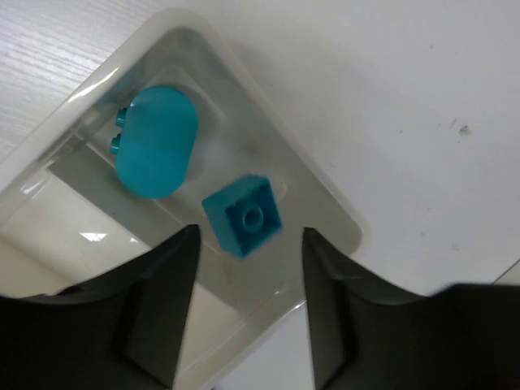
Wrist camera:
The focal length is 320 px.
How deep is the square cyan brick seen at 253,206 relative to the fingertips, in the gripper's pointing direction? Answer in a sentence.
Moving straight along its axis, the tool tip reaches the level of the square cyan brick seen at 253,206 after 2.9 cm.
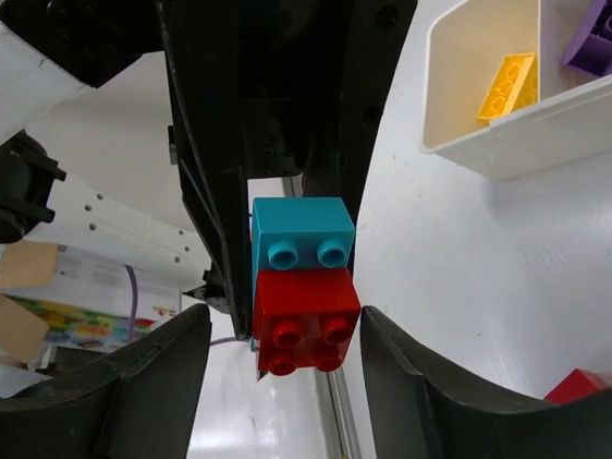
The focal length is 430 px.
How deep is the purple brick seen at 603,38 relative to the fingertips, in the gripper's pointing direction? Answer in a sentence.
Moving straight along its axis, the tool tip reaches the level of the purple brick seen at 603,38 after 24.4 cm.
